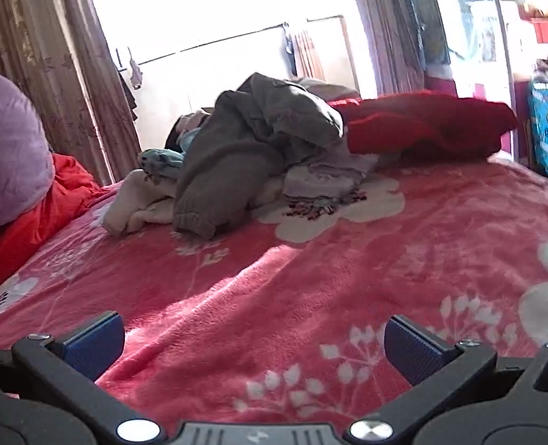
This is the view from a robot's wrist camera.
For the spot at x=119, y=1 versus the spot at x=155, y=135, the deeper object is the spot at x=155, y=135.
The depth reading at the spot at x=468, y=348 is 0.3 ft.
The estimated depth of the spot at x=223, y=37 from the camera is 10.4 ft.
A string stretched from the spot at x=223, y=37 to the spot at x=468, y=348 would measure 11.5 ft.
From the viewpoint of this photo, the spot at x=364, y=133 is 2.0 ft away.
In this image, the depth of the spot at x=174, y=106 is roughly 10.7 ft.
